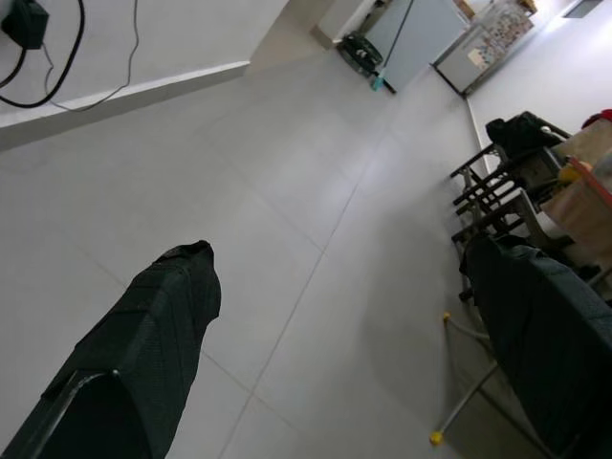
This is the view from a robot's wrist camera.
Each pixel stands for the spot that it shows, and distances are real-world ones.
- Distance (point column 522, row 282, point column 271, row 404): 82.4 cm
- point column 316, row 432 / point column 289, row 381 distance: 11.9 cm
- point column 84, row 234 observed depth: 76.7 cm
